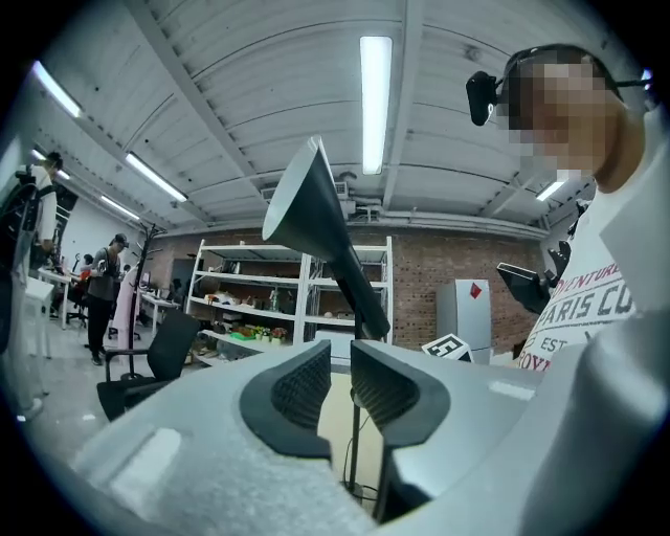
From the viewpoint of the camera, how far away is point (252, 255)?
95.02 inches

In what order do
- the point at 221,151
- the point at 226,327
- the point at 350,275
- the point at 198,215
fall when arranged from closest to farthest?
the point at 350,275
the point at 221,151
the point at 226,327
the point at 198,215

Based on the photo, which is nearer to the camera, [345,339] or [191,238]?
[345,339]

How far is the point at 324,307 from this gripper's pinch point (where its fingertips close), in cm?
225.8

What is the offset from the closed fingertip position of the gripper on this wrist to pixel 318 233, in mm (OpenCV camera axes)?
(-27, -89, 65)

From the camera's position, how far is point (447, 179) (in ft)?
5.771

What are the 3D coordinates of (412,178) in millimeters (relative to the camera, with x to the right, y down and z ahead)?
(1063, -1202, 1886)

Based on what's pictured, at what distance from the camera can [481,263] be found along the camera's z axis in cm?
211.9

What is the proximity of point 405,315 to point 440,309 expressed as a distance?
49.4 cm

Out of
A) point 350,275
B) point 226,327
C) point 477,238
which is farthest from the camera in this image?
point 477,238

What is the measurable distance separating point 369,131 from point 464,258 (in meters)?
2.392

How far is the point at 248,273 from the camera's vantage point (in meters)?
2.592

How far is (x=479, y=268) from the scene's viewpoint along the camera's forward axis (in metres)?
2.101

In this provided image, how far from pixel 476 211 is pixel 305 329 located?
352.4 cm

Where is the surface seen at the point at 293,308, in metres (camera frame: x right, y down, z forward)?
(-0.495, 0.504, 1.790)

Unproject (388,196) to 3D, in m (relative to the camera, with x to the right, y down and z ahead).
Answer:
(0.749, -0.979, 2.058)

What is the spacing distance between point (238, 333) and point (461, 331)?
2691 millimetres

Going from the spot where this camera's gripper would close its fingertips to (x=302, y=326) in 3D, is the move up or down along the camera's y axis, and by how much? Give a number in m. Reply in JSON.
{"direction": "down", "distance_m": 0.606}

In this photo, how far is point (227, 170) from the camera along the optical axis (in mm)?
1874

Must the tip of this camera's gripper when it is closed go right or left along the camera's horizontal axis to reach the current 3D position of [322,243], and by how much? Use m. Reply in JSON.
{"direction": "left", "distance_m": 0.023}

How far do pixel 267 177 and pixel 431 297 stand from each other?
10.016 feet

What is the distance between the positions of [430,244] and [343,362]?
2.179 m

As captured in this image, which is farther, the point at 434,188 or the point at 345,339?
the point at 434,188

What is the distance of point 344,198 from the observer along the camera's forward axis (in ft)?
6.904

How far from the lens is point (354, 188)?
2.255 meters

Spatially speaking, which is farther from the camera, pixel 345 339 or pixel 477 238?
pixel 477 238

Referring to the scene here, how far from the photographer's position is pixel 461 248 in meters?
2.240
